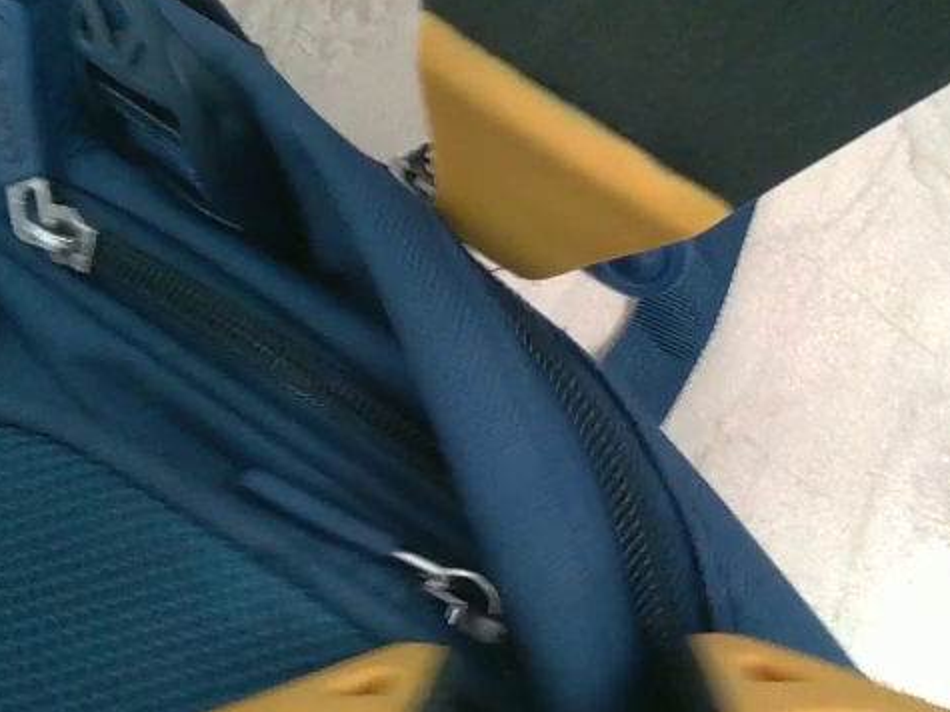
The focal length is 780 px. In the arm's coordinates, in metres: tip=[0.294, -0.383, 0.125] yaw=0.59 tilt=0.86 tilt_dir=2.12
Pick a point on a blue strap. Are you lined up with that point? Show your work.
Blue strap: pixel (651, 363)
Going straight down, the gripper lands at: (562, 671)
Gap right in the image ≈ 0.028 m
Gap up in the image ≈ 0.086 m
Image right, in the arm's axes = (cos(yaw), sin(yaw)) = (cos(0.59), sin(0.59)) = (0.831, 0.556)
Image up, in the arm's axes = (-sin(yaw), cos(yaw)) = (-0.556, 0.831)
Move = gap right × image right + gap up × image up = 0.028 × (0.831, 0.556) + 0.086 × (-0.556, 0.831) = (-0.025, 0.087) m
New position = tip + move = (0.294, -0.383) + (-0.025, 0.087) = (0.269, -0.296) m
Length of the move = √((-0.025)² + 0.087²) = 0.091 m
Lined up (within 0.02 m)? 0.091 ≥ 0.02, so no
